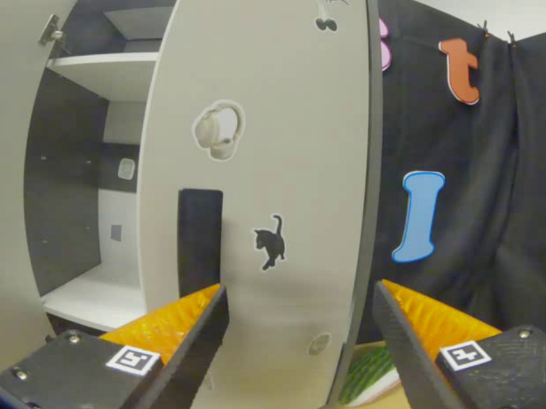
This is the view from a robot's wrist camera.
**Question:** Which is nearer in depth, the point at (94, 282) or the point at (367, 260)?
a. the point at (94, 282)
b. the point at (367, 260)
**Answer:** b. the point at (367, 260)

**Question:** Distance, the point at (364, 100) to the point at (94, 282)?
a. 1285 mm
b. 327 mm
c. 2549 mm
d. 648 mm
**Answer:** d. 648 mm

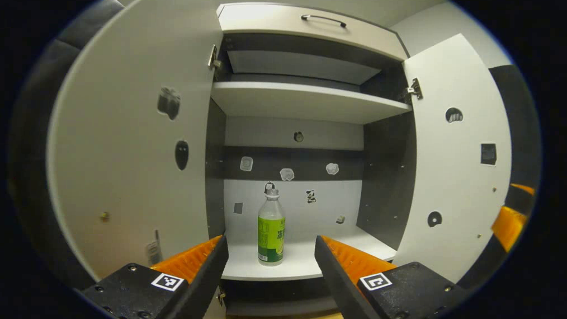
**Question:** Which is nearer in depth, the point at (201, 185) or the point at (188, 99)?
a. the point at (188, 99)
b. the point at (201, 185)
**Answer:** a. the point at (188, 99)

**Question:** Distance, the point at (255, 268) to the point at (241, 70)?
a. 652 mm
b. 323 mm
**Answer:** a. 652 mm

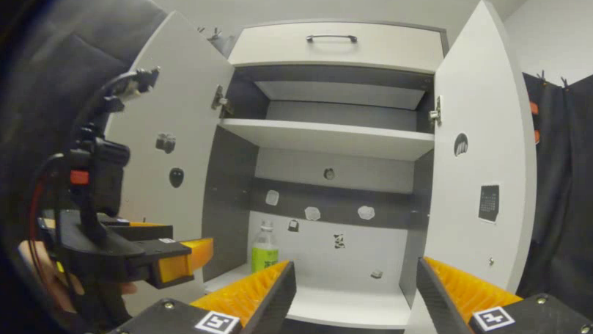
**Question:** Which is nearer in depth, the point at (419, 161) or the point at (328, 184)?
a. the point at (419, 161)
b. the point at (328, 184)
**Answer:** a. the point at (419, 161)

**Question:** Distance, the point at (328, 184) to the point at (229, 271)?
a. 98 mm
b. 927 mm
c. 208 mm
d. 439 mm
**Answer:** d. 439 mm

